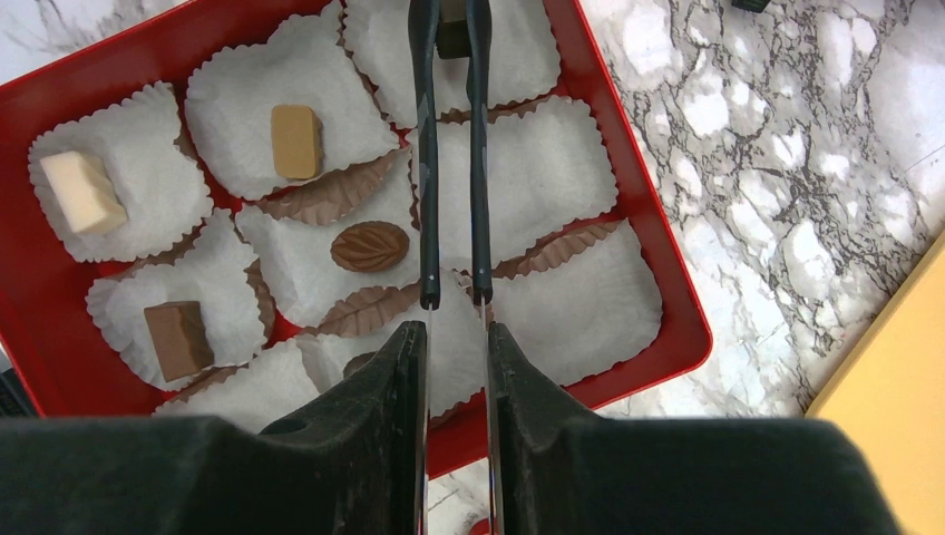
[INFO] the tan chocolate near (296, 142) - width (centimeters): 2.1
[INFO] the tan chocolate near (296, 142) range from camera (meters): 0.215
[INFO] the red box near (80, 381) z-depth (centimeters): 20.2
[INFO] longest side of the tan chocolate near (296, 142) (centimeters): 3.2
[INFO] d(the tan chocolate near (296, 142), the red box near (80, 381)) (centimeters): 13.7
